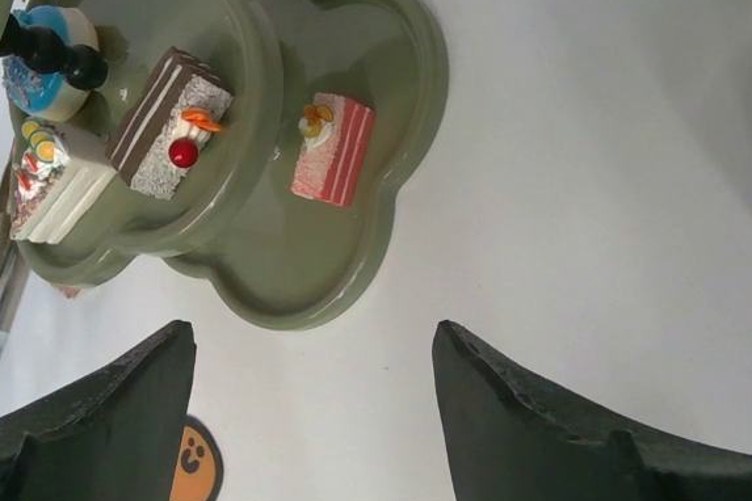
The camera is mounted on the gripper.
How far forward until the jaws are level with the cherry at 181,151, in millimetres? 118
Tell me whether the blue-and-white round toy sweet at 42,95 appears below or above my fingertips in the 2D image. Above.
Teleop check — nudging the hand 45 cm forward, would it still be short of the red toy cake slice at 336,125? No.
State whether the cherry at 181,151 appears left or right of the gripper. left
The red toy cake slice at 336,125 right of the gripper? Yes.
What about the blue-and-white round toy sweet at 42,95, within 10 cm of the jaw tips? No.
